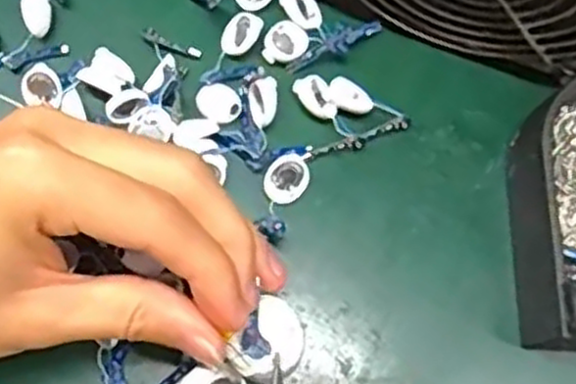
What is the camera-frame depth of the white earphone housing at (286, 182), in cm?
29.5
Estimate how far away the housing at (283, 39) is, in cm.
31.5
